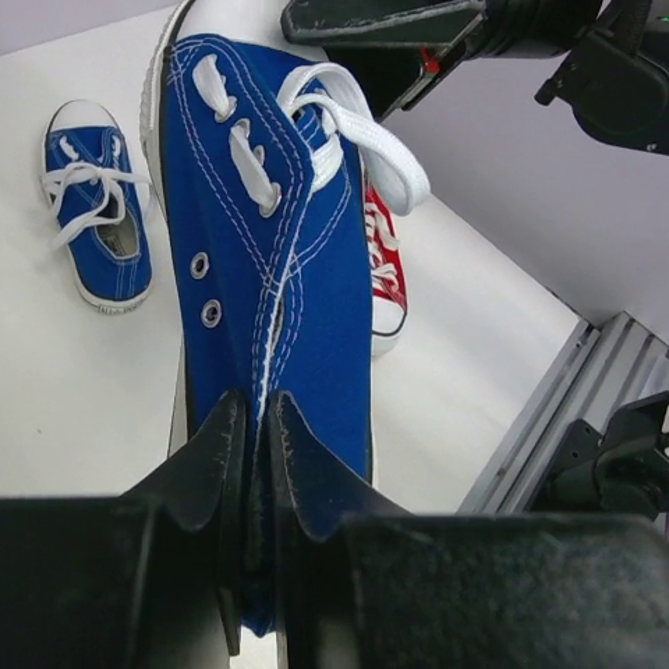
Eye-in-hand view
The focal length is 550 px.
Prompt: Which object has less sideways clearance from the picture's left border, the red shoe near <389, 285> or the blue shoe near <88, 180>? Answer in JSON.
Response: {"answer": "the blue shoe"}

Prompt: If we want the red shoe near <389, 285> and the blue shoe near <88, 180> less likely to touch, which way should the red shoe near <389, 285> be nudged sideways in the picture, right or left? Answer in JSON.
Response: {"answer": "right"}

